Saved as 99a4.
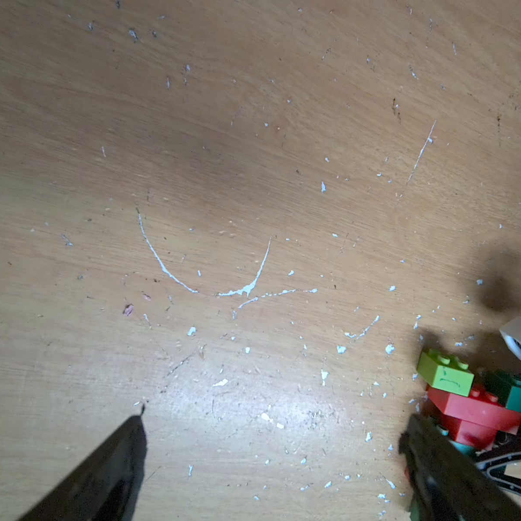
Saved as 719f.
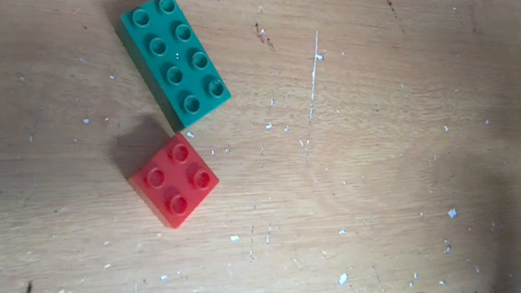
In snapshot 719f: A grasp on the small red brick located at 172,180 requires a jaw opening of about 3.3cm.
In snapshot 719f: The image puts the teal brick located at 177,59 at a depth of 20.4cm.
